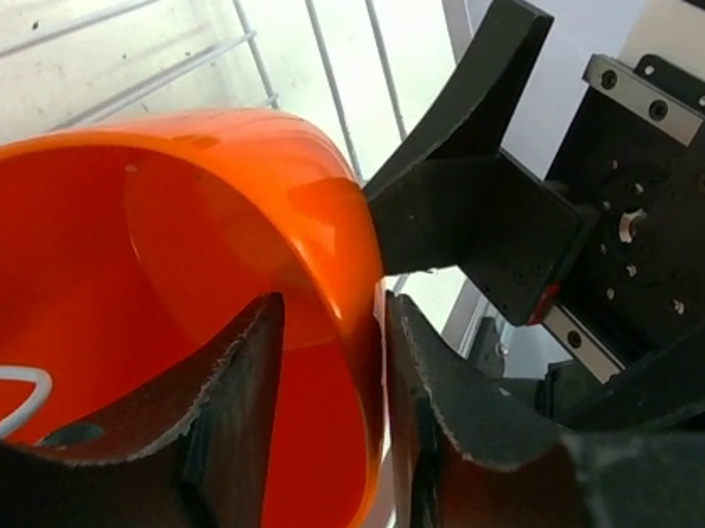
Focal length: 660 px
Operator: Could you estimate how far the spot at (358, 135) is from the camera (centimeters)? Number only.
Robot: 43.4
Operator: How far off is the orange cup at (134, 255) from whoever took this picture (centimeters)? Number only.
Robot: 21.0
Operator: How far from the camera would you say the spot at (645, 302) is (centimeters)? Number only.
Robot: 19.6
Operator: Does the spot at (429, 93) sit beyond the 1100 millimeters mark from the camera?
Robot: No.
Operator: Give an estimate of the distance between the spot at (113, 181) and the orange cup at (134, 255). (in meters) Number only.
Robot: 0.027
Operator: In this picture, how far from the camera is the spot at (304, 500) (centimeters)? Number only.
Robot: 17.4
